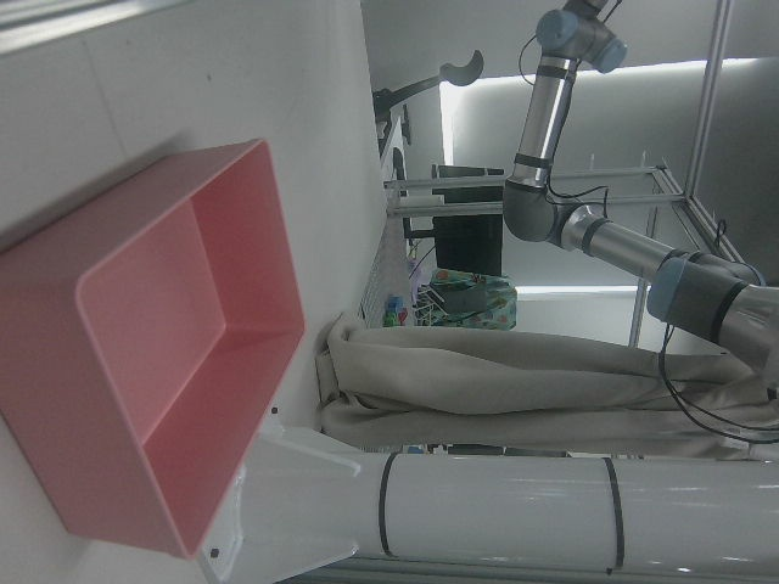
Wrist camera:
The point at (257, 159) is 88 mm above the table.
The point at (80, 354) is 90 mm above the table.
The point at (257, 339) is 48 mm above the table.
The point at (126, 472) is 85 mm above the table.
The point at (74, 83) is 0 mm above the table.
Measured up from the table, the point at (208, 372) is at 16 mm.
